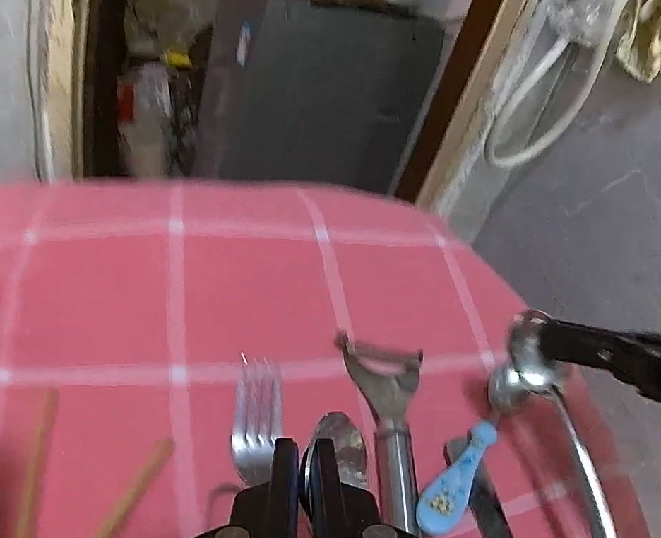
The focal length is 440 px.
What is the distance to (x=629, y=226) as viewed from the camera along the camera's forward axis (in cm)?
59.3

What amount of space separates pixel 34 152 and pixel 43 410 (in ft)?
1.767

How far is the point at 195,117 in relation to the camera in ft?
4.801

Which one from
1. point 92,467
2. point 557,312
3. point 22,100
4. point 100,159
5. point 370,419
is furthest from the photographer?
point 100,159

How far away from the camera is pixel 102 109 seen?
1.209m

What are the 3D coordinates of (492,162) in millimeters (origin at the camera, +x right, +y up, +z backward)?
(287, 196, -726)

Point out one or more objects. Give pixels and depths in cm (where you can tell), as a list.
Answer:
- fork (256, 428): 20.6 cm
- pink checked cloth (111, 300): 23.0 cm
- dark cabinet (316, 88): 101.7 cm
- peeler (390, 413): 23.1 cm
- knife (493, 519): 19.1 cm
- steel spoon (341, 449)

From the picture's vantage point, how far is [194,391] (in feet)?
0.693

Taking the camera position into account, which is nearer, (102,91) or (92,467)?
(92,467)

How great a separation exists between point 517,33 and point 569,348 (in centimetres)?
67.9

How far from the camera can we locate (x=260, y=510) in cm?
8.1

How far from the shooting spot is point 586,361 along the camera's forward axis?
0.654 ft

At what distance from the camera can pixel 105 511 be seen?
15.1 cm

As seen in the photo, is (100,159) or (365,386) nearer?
(365,386)

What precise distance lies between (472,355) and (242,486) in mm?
177

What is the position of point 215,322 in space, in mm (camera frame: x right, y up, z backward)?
(-66, -30, -243)

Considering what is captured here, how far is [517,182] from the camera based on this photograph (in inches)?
32.71

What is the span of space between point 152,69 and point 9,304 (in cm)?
147.2
